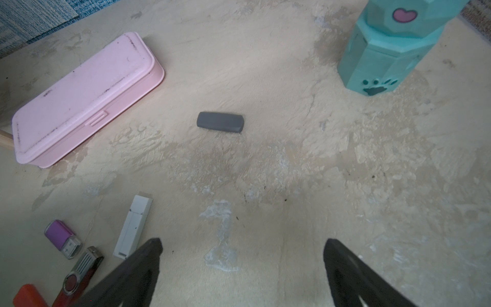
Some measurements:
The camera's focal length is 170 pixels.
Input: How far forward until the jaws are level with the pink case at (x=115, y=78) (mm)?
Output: 171 millimetres
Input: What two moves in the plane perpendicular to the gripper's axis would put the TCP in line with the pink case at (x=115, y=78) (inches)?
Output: Left by 6.5 inches, up by 2.7 inches
